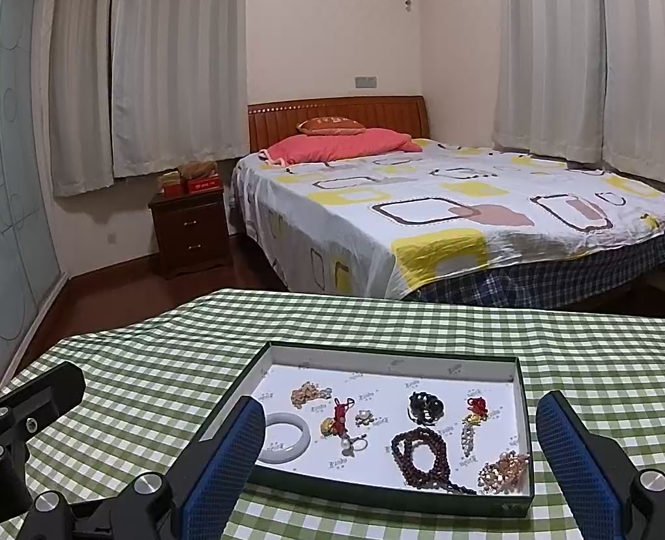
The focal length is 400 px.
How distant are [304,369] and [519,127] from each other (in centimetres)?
205.8

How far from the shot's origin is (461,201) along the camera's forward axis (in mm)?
1061

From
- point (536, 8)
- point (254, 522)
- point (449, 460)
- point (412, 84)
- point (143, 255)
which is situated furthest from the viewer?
point (412, 84)

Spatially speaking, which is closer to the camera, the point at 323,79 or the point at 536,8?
the point at 536,8

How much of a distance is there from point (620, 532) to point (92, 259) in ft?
9.740

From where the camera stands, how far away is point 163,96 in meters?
2.210

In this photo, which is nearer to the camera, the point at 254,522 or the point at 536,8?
the point at 254,522

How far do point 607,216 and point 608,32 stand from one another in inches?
42.52

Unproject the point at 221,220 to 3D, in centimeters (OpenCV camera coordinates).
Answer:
(-67.7, -30.0, 234.8)

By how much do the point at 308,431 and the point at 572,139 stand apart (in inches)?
75.16

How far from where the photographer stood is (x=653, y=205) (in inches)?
43.90

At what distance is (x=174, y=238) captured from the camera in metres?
2.276

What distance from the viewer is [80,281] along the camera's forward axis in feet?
7.804

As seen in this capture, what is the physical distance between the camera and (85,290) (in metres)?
2.318

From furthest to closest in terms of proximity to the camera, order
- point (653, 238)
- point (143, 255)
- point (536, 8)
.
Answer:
point (143, 255) → point (536, 8) → point (653, 238)

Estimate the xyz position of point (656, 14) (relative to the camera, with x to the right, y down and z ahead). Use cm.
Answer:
(128.4, -114.9, 100.2)

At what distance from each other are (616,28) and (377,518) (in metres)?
2.046

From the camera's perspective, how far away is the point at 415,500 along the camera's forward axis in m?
0.290

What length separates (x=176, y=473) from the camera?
0.084 metres

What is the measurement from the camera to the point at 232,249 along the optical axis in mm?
2656

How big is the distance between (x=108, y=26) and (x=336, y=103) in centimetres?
172.6

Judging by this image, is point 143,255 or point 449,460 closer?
point 449,460

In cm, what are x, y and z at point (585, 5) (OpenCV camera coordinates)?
(112.4, -131.5, 131.0)
